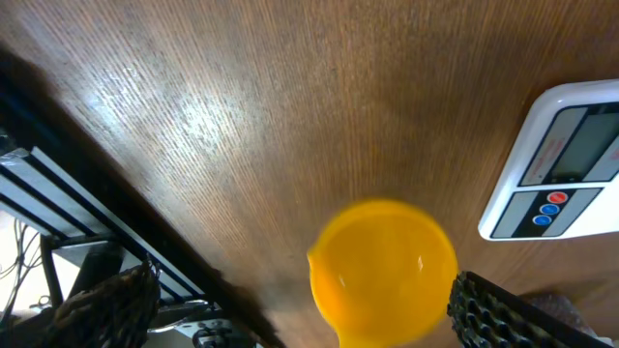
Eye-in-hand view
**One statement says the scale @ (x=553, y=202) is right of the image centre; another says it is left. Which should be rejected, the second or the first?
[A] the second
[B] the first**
A

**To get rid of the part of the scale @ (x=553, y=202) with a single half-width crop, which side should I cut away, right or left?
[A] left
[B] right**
B

